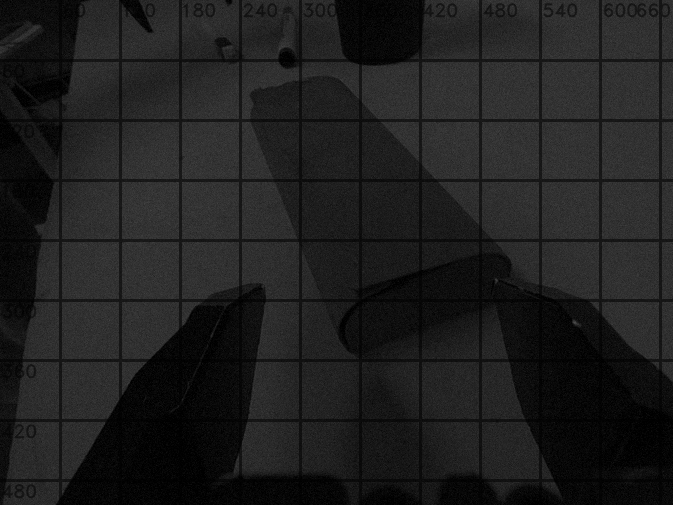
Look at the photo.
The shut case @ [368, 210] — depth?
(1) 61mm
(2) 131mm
2
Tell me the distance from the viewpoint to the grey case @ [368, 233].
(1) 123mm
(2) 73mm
1
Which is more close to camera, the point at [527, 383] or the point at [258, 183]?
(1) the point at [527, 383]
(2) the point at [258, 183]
1
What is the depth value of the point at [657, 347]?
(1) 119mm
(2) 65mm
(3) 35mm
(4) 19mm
1
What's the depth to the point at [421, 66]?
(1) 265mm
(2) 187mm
1
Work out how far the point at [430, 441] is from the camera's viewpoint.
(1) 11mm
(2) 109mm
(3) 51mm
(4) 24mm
2
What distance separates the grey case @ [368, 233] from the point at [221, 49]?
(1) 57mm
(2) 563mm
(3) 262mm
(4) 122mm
3
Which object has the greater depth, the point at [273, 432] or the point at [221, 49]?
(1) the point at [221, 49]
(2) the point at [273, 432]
1
